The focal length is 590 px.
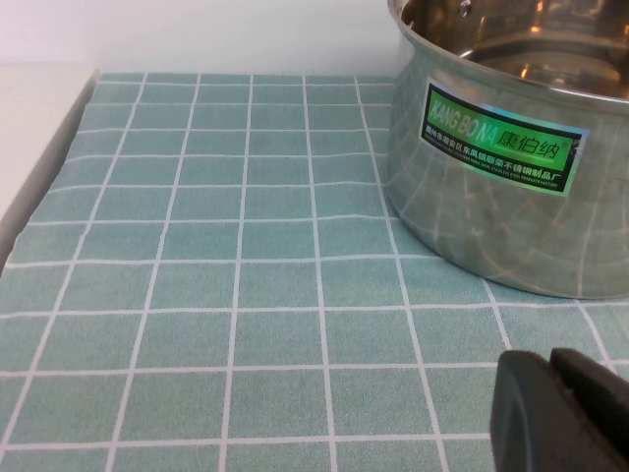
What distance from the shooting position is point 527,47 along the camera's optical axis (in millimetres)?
479

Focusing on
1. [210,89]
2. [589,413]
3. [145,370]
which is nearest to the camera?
[589,413]

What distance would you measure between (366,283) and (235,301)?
80 millimetres

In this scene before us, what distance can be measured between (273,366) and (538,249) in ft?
0.520

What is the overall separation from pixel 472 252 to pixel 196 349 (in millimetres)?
170

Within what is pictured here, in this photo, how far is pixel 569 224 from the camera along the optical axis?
31.4cm

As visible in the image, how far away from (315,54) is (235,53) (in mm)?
80

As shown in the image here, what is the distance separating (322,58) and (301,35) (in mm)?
31

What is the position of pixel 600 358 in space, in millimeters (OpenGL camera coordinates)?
(155, -61, -321)

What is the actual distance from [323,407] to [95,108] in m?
0.366

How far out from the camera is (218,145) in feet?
1.599

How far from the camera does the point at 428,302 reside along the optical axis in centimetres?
35.0

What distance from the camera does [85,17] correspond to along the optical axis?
0.565 metres

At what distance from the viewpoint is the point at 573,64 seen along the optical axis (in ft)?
1.572

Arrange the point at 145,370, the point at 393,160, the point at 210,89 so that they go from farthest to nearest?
the point at 210,89 → the point at 393,160 → the point at 145,370

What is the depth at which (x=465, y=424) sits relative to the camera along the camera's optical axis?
11.21 inches

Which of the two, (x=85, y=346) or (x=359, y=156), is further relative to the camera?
(x=359, y=156)

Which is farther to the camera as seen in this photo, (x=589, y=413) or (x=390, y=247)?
(x=390, y=247)

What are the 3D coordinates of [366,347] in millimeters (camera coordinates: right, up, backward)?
(29, -56, -320)

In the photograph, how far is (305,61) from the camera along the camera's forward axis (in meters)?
0.600

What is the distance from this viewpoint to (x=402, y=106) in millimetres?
362

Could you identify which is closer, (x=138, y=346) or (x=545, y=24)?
(x=138, y=346)

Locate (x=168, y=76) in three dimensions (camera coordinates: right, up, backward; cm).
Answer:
(-14.1, 16.5, -58.7)
